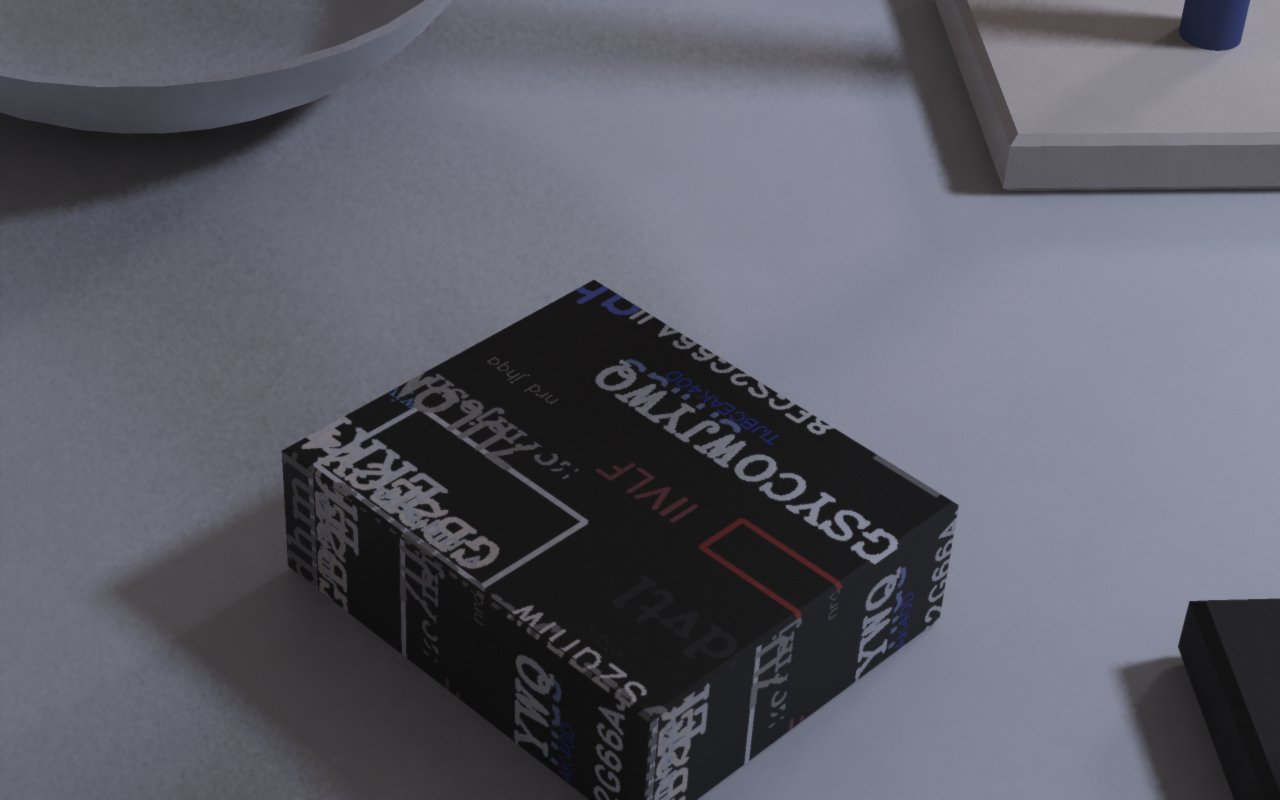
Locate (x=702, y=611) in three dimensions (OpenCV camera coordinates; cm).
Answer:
(1.0, 3.4, 40.1)

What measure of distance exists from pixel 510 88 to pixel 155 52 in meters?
0.083

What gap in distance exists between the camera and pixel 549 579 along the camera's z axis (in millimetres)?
405

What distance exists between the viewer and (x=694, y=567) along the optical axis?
409mm

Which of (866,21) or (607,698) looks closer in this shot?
(607,698)

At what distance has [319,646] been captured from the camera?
1.414 ft

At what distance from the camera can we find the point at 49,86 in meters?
0.508

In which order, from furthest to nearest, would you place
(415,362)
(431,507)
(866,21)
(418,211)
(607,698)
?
(866,21), (418,211), (415,362), (431,507), (607,698)

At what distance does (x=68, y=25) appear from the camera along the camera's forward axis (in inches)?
23.01

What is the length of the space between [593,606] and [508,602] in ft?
0.045

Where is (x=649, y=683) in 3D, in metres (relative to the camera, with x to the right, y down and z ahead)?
(0.001, 0.044, 0.387)

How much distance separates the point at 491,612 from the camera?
1.318 feet

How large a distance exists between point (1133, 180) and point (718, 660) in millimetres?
210

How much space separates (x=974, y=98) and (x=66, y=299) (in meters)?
0.214

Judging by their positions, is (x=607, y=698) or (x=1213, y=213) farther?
(x=1213, y=213)

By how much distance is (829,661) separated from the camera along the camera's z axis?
418mm

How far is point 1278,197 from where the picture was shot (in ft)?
1.832
